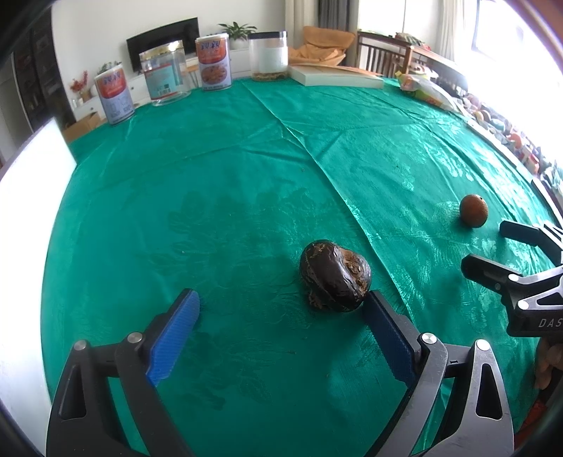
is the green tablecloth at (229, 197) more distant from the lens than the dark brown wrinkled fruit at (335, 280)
yep

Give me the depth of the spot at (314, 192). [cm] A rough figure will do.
Maybe 17 centimeters.

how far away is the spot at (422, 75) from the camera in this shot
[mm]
I'd estimate 1236 millimeters.

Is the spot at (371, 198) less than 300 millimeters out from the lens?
yep

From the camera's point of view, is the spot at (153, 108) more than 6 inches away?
yep

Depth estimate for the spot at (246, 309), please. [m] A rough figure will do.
I'd say 0.11 meters.

